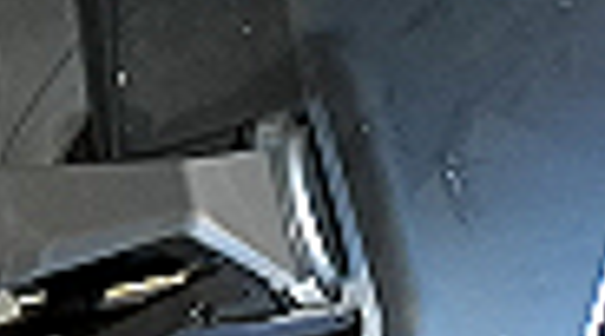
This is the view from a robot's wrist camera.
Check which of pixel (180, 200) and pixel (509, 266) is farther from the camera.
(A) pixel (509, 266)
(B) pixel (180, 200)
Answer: (A)
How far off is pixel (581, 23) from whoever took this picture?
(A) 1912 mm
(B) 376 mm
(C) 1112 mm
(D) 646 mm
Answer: (B)
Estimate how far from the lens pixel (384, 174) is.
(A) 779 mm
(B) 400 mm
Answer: (B)
